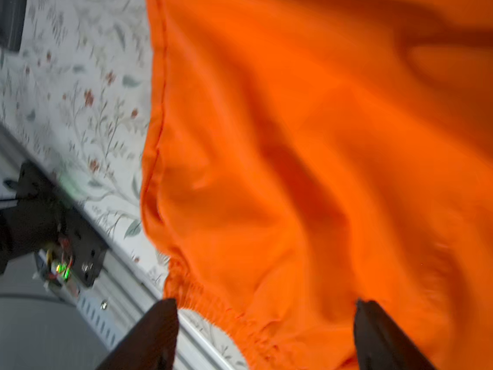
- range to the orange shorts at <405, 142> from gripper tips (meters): 0.13
